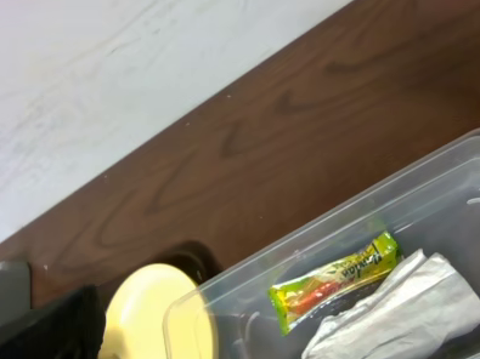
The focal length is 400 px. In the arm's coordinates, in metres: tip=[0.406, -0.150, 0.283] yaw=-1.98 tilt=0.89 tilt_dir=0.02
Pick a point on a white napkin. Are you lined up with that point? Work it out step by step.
White napkin: at (424, 309)
Going straight down, the gripper lands at: (445, 322)
Offset right in the picture ≈ -0.014 m
Offset up in the picture ≈ 0.010 m
Picture right, in the arm's axes = (cos(yaw), sin(yaw)) = (cos(-1.98), sin(-1.98)) = (-0.398, -0.917)
Picture up, in the arm's axes = (-sin(yaw), cos(yaw)) = (0.917, -0.398)
Move = offset right * picture right + offset up * picture up = -0.014 * (-0.398, -0.917) + 0.010 * (0.917, -0.398) = (0.015, 0.009) m
New position = tip + move = (0.406, -0.150) + (0.015, 0.009) = (0.421, -0.141) m
Length of the move = sqrt(0.015^2 + 0.009^2) = 0.017 m
Lined up (within 0.02 m)? 0.017 < 0.02, so yes
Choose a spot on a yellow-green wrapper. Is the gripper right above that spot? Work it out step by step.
Yellow-green wrapper: at (298, 295)
Going straight down, the gripper lands at: (445, 322)
Offset right in the picture ≈ -0.124 m
Offset up in the picture ≈ 0.024 m
Picture right, in the arm's axes = (cos(yaw), sin(yaw)) = (cos(-1.98), sin(-1.98)) = (-0.398, -0.917)
Picture up, in the arm's axes = (-sin(yaw), cos(yaw)) = (0.917, -0.398)
Move = offset right * picture right + offset up * picture up = -0.124 * (-0.398, -0.917) + 0.024 * (0.917, -0.398) = (0.071, 0.104) m
New position = tip + move = (0.406, -0.150) + (0.071, 0.104) = (0.477, -0.046) m
Length of the move = sqrt(0.071^2 + 0.104^2) = 0.126 m
Lined up (within 0.02 m)? 0.126 >= 0.02, so no
